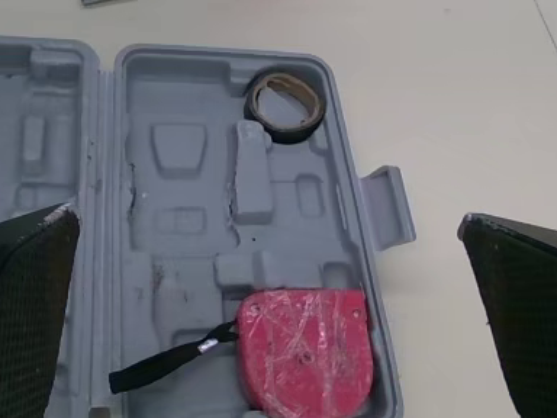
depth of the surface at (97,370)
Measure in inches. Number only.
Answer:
8.6
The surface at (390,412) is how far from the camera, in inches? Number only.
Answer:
9.6
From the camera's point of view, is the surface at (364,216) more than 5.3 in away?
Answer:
Yep
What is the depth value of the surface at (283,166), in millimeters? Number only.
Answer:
294
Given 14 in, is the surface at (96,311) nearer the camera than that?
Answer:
Yep
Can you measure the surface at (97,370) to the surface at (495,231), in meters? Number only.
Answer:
0.174
